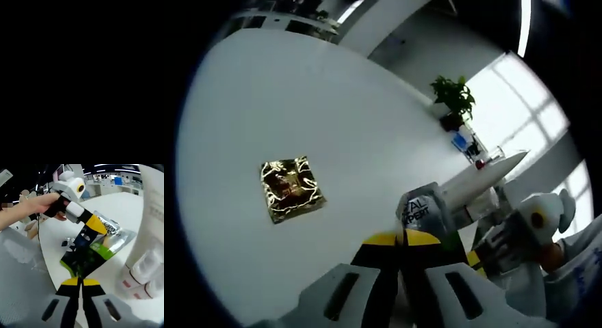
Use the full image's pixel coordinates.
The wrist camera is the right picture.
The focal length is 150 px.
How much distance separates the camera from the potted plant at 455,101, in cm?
~85.5 cm
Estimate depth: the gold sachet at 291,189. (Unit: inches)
~4.6 in
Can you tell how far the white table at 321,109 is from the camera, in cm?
~21.5 cm
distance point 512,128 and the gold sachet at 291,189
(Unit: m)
~2.609 m
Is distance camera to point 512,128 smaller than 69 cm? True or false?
false
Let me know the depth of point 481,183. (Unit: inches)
~5.5 in
